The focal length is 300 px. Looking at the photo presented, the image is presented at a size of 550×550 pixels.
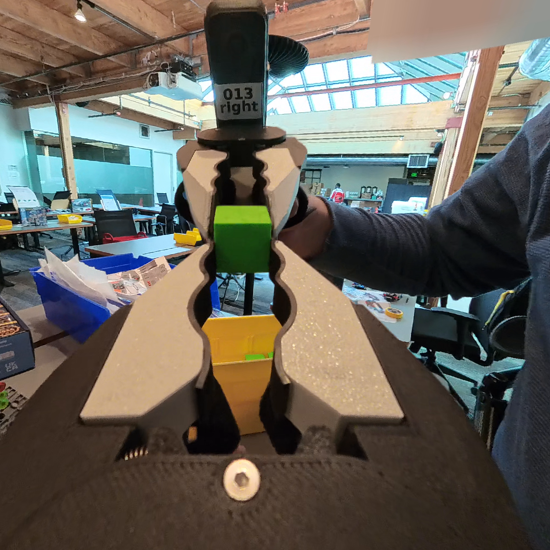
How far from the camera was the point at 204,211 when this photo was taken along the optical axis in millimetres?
152

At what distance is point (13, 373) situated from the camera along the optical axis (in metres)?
0.369

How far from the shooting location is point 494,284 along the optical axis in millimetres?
393

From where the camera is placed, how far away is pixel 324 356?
0.078m

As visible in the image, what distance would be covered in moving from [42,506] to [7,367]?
463 millimetres

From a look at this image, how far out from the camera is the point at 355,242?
1.156 feet

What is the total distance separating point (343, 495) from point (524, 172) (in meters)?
0.356

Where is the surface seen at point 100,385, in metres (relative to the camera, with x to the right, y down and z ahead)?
(-0.041, 0.026, 0.065)

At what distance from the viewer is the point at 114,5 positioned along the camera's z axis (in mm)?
3148

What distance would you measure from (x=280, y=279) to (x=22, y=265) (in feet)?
18.283

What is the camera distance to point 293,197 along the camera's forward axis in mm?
176

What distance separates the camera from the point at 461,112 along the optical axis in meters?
4.873

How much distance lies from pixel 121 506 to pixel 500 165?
0.400 metres

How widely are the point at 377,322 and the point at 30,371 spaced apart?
0.494 metres

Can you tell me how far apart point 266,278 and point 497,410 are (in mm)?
3952

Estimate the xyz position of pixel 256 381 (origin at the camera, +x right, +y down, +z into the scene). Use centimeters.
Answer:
(-2.1, 10.8, 29.8)

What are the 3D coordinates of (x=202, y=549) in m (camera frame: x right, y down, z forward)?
(-0.011, 0.039, 0.041)

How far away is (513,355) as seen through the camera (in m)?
0.415
